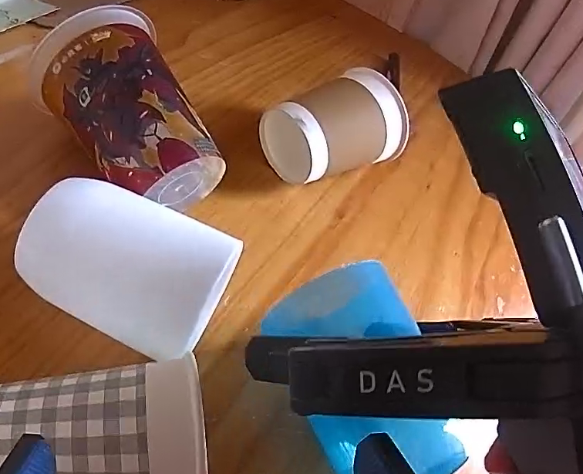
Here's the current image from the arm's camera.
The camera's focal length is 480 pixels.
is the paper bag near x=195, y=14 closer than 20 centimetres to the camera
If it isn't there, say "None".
None
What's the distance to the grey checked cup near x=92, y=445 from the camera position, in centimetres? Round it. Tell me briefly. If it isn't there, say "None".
12 centimetres.
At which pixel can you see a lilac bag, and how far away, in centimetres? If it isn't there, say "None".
None
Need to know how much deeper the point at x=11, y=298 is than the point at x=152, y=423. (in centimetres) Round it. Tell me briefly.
Around 7 centimetres deeper.
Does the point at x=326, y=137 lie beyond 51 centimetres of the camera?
No
